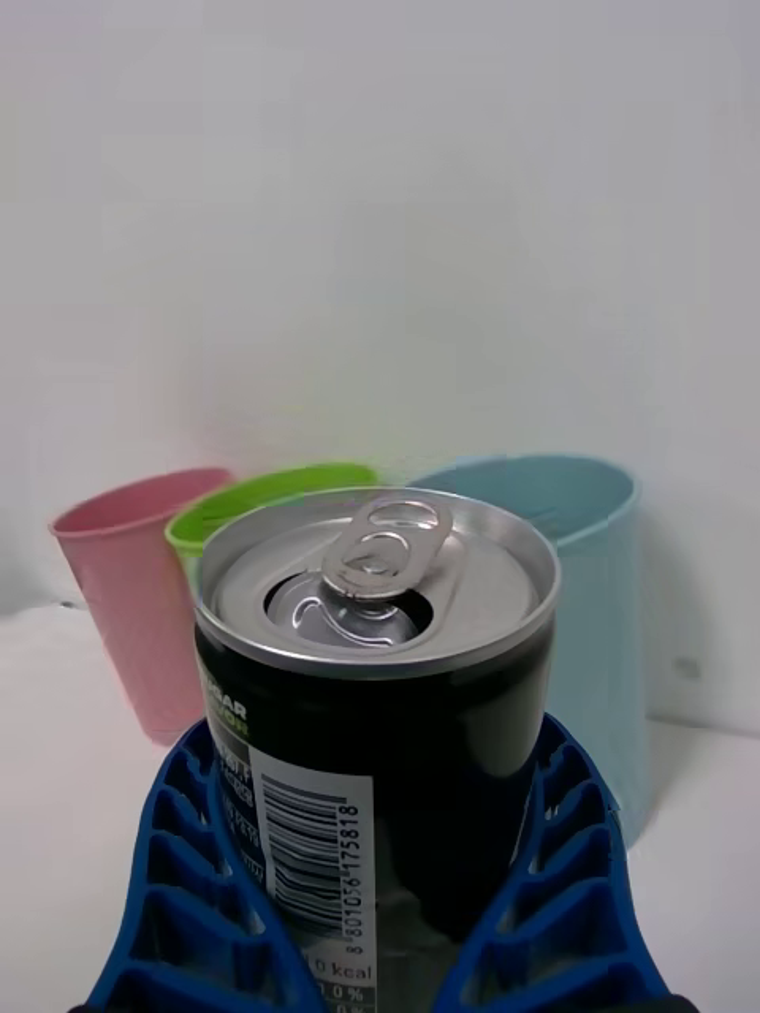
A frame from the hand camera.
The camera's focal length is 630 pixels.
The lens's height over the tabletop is 14 inches.
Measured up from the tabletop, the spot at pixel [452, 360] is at 11 inches.
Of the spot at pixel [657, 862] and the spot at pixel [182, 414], the spot at pixel [182, 414] is higher.
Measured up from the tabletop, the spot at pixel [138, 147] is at 20 inches.
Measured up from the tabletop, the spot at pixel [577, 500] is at 8 inches.
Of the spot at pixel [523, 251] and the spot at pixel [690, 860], the spot at pixel [523, 251] is higher.
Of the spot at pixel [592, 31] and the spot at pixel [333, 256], the spot at pixel [333, 256] is lower.
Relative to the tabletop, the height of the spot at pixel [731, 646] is 3 inches.
